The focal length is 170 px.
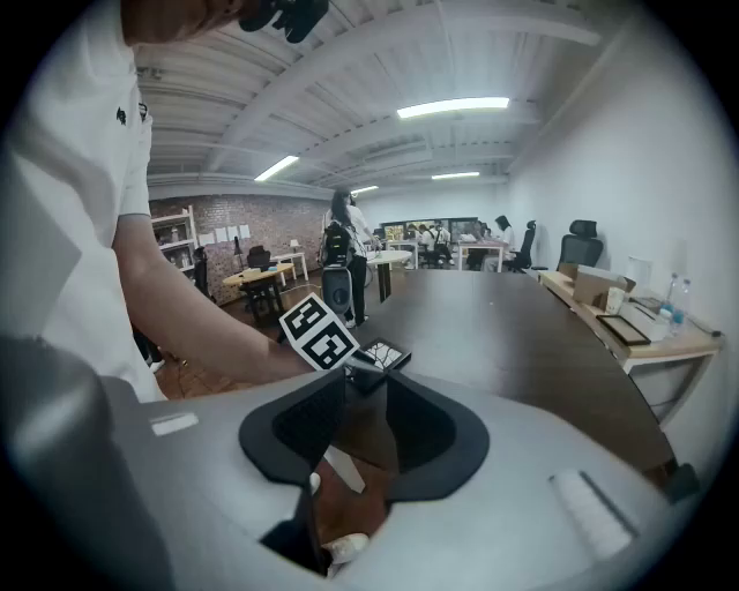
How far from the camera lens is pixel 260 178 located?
221.1 centimetres

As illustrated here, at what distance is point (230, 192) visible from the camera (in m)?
2.45

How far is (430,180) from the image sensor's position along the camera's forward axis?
398.8cm

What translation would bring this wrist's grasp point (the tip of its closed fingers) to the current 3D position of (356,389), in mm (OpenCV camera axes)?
(-20, 133, 198)

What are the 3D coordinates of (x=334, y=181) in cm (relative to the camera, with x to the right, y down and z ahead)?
(-97.1, -294.4, 417.3)

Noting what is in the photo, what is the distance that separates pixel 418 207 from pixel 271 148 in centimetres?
363.9

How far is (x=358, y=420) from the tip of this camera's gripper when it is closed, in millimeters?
210

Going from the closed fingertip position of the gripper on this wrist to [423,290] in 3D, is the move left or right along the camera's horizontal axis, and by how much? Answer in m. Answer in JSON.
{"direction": "right", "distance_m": 0.244}

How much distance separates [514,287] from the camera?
0.68m

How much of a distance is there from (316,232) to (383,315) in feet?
15.24

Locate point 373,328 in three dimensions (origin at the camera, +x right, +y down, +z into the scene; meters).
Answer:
(0.009, 0.110, 0.514)

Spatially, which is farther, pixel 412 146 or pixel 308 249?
pixel 308 249

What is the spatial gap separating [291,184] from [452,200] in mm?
3995

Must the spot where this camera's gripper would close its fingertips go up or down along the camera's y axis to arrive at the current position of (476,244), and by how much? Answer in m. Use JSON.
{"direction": "up", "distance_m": 0.751}

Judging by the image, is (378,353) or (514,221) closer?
(378,353)

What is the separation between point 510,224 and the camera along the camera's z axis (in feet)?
10.44

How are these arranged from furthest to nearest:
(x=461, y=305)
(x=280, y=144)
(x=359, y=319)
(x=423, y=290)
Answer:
(x=280, y=144), (x=359, y=319), (x=423, y=290), (x=461, y=305)

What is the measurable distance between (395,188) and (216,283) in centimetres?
469.3

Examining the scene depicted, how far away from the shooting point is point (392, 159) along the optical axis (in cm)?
290.5

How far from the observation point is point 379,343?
42.0cm

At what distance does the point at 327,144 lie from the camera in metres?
2.38

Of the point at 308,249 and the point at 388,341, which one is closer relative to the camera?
the point at 388,341

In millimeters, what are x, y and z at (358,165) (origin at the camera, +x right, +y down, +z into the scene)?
(-269, -2809, 3389)

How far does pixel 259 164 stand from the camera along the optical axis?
101.01 inches

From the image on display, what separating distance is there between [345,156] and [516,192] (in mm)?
3560

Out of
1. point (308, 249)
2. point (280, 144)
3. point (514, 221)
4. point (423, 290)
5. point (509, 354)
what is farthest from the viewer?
point (308, 249)

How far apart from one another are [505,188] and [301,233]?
521.7 cm
